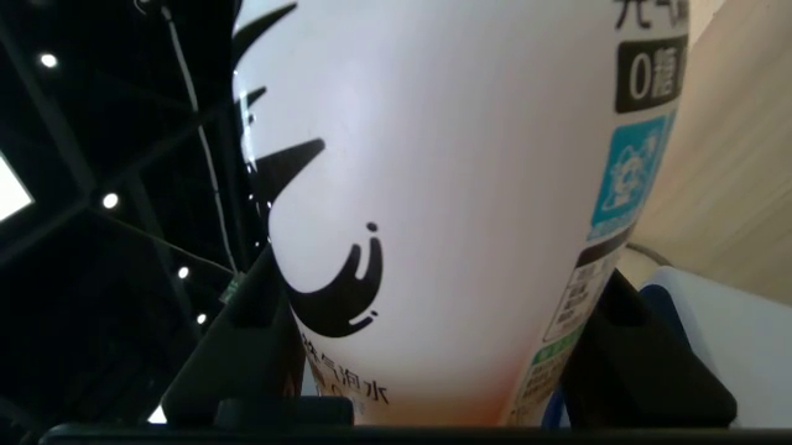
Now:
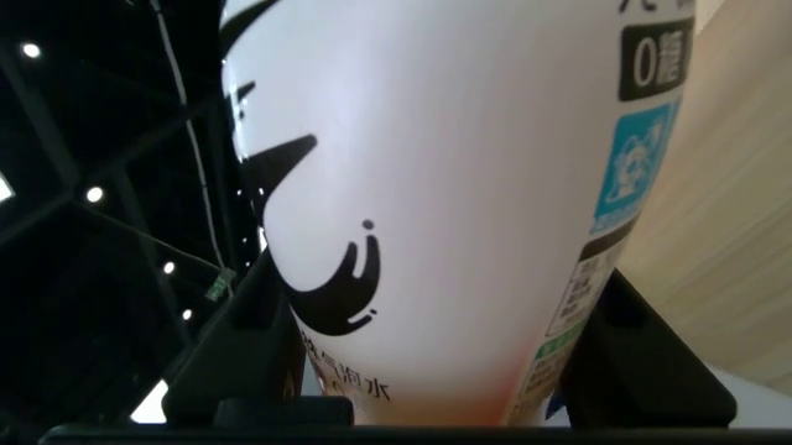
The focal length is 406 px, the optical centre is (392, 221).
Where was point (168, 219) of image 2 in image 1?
[182, 224]
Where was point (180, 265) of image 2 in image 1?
[194, 269]
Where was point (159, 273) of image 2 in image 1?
[173, 278]
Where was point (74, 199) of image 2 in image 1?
[91, 206]
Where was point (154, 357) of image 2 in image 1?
[168, 362]
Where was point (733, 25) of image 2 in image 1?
out of view
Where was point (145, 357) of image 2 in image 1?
[159, 362]
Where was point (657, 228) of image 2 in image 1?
[686, 196]
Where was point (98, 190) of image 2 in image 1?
[113, 197]
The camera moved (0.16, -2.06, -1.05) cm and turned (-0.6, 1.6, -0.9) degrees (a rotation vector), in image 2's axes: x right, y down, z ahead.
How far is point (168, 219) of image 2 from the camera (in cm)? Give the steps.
Same point in image 1: (182, 224)
Lens distortion: small
Without the rotation = (182, 224) rotated by (0.6, -1.6, 0.9) degrees = (167, 216)
Parallax in y = 216 - 219 = -3 px, too small to triangulate
Estimated depth ≈ 356.0 cm
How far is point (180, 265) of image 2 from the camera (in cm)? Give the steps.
Same point in image 1: (194, 269)
Lens distortion: small
Without the rotation = (194, 269) rotated by (0.6, -1.6, 0.9) degrees = (179, 262)
Parallax in y = 262 - 265 = -3 px, too small to triangulate
Estimated depth ≈ 377.6 cm
